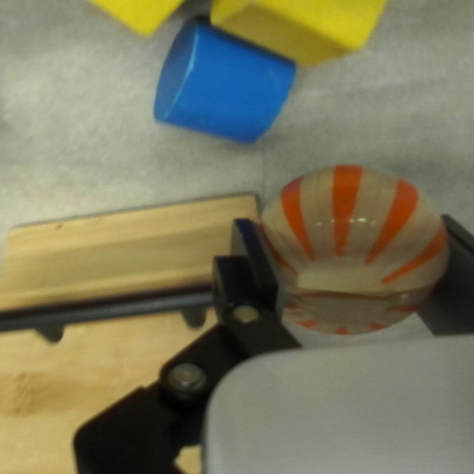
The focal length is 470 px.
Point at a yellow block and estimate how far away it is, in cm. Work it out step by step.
Position in the image: (313, 30)
Opposite edges: (230, 32), (371, 32)
Size in the image = 371 - 230 = 141 px
Actual size: about 4.2 cm
Depth = focal length * actual size / size in the image = 470 * 4.2 / 141 = 14.0 cm
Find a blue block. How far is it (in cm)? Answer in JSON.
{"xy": [225, 79], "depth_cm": 16.4}
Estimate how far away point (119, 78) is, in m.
0.196
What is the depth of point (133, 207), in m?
0.283
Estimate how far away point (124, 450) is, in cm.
9.0
